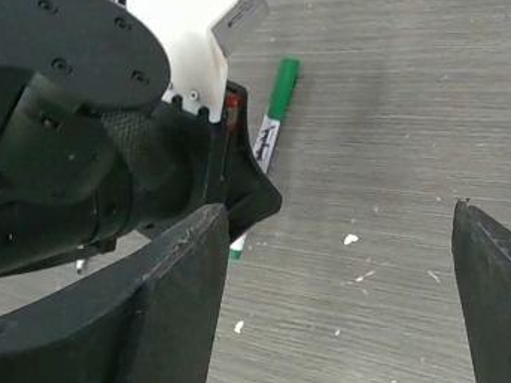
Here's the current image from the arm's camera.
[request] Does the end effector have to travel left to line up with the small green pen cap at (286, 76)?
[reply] yes
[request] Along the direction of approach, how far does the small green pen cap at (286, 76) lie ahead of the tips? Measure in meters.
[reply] 0.251 meters ahead.
